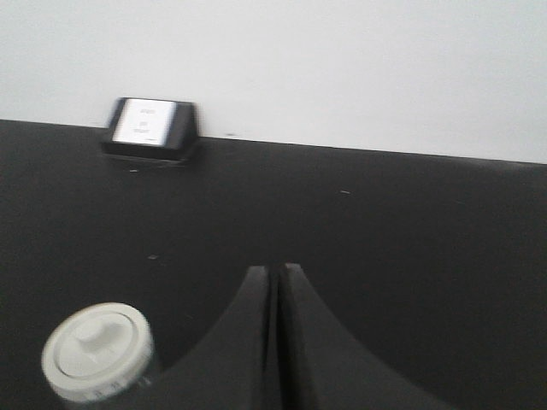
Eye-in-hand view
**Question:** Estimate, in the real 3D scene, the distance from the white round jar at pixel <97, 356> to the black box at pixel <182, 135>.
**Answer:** 17.9 inches.

